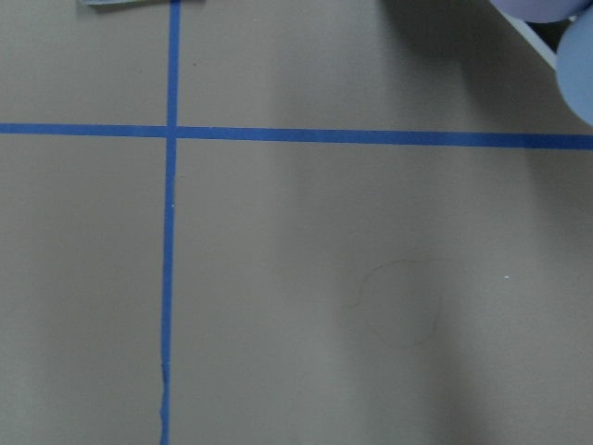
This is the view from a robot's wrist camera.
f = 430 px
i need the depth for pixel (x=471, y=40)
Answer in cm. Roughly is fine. 30 cm
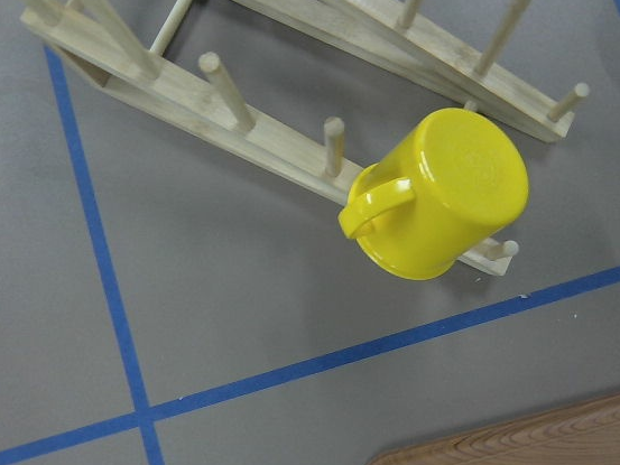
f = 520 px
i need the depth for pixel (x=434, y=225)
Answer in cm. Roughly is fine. 25 cm
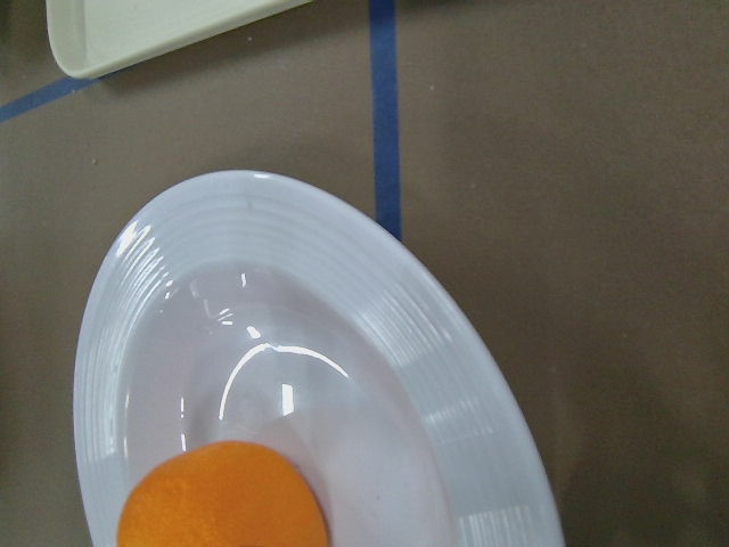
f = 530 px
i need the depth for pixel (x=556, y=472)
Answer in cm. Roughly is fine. 15 cm
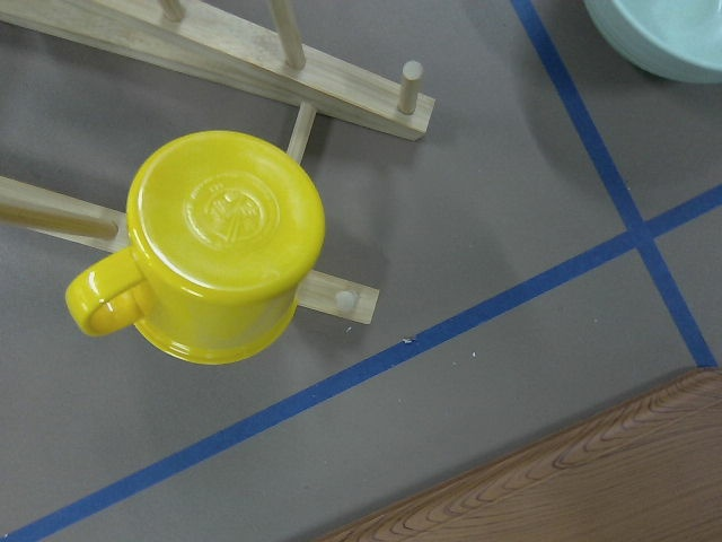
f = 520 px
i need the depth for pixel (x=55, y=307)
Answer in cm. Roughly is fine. 28 cm
